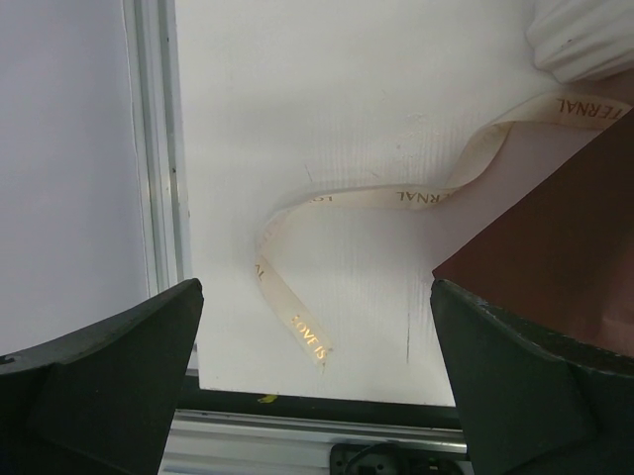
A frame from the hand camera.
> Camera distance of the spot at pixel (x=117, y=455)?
roughly 8.8 cm
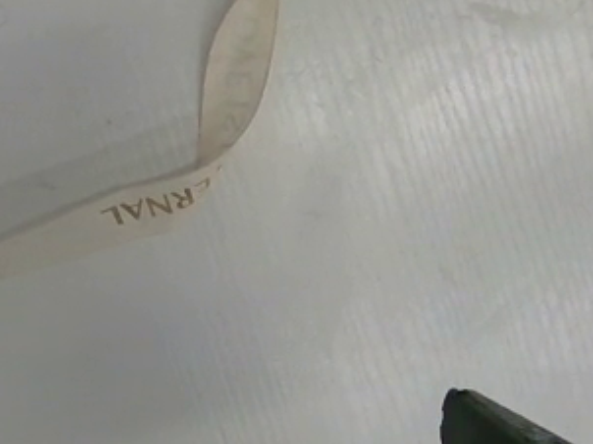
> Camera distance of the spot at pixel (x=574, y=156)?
roughly 31.0 cm
